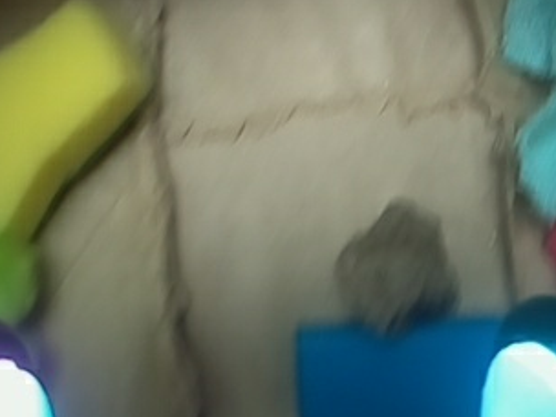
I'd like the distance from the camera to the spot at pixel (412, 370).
It's roughly 7.0 inches from the lens.
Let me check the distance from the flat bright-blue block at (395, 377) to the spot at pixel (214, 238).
2.6 inches or so.
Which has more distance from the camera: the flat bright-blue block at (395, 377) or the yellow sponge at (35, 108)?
Farther: the flat bright-blue block
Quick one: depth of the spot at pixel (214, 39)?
It's 7.2 inches away.
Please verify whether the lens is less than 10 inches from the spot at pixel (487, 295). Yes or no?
yes
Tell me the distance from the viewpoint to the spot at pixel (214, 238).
The spot at pixel (214, 238) sits about 7.2 inches away.
